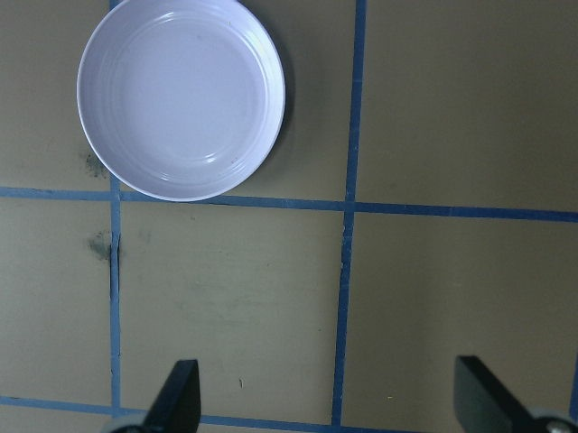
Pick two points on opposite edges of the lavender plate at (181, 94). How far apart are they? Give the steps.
Physical size ≈ 19.9 cm
Opposite edges: (77, 101), (284, 101)
Size in the image = 284 − 77 = 207 px
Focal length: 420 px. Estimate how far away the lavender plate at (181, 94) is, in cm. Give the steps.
Distance = focal length × physical size / size in the image = 420 × 19.9 / 207 = 40.4 cm
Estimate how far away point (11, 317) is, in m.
0.455
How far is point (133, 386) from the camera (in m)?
0.454
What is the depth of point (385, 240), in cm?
41.6
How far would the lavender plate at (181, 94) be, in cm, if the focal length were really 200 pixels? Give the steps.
Distance = focal length × physical size / size in the image = 200 × 19.9 / 207 = 19.2 cm
